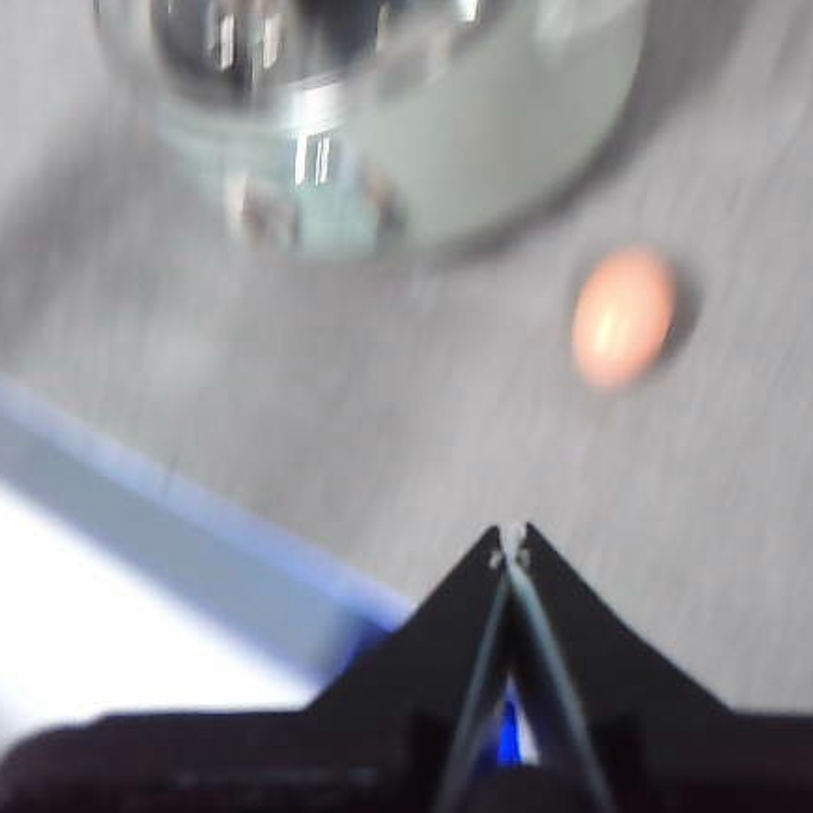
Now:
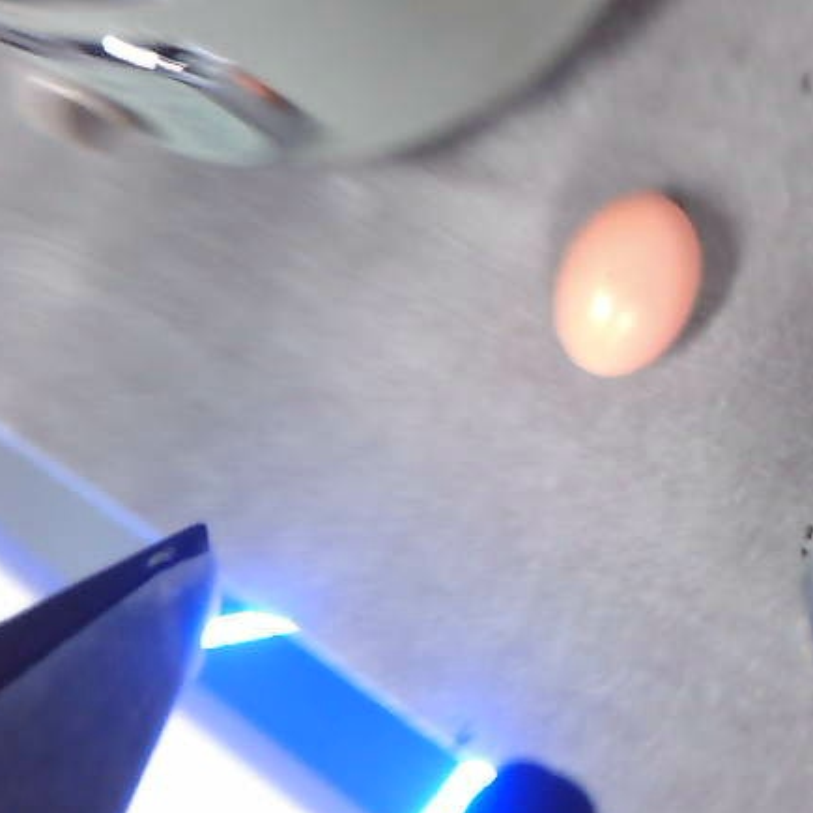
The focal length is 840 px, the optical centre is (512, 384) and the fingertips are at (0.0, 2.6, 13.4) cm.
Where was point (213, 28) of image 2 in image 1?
[374, 145]
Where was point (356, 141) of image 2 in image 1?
[444, 225]
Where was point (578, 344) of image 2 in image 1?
[591, 356]
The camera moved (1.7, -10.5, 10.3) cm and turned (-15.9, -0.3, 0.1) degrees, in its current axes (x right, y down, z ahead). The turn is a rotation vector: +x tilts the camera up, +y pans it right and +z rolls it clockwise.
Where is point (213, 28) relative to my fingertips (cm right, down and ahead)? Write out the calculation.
Match in image 1: (374, 145)
Lens distortion: small
With the camera's turn undone = (374, 145) rotated by (15.9, 0.3, -0.1) degrees = (360, -136)
Shift in y = -136 - 28 = -164 px
Pixels from centre = -136 - 384 = -520 px
Depth = (focal length × move down - pixels from centre × move ahead) / shift = (840 × (-10.5) - (-520) × 10.3) / (-164) = (-8820 - (-5356)) / (-164) = -3464 / (-164) = 21.1 cm
Right of the camera = (x - centre x) × depth / focal length = (213 - 512) × 21.1 / 840 = -7.5 cm
Down from the camera = (y - centre y) × depth / focal length = (28 - 384) × 21.1 / 840 = -8.9 cm
Offset = (right, down, depth) - fingertips = (-7.5, -8.9, 21.1) - (0.0, 2.6, 13.4) = (-7.5, -11.5, 7.7) cm
Between the fingers? no
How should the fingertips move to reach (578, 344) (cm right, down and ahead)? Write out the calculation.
Match in image 1: (591, 356)
Lens distortion: small
With the camera's turn undone = (591, 356) rotated by (15.9, 0.3, -0.1) degrees = (599, 114)
Shift in y = 114 - 344 = -230 px
Pixels from centre = 114 - 384 = -270 px
Depth = (focal length × move down - pixels from centre × move ahead) / shift = (840 × (-10.5) - (-270) × 10.3) / (-230) = (-8820 - (-2781)) / (-230) = -6039 / (-230) = 26.3 cm
Right of the camera = (x - centre x) × depth / focal length = (578 - 512) × 26.3 / 840 = 2.1 cm
Down from the camera = (y - centre y) × depth / focal length = (344 - 384) × 26.3 / 840 = -1.3 cm
Offset = (right, down, depth) - fingertips = (2.1, -1.3, 26.3) - (0.0, 2.6, 13.4) = (2.1, -3.9, 12.9) cm
Between the fingers? no
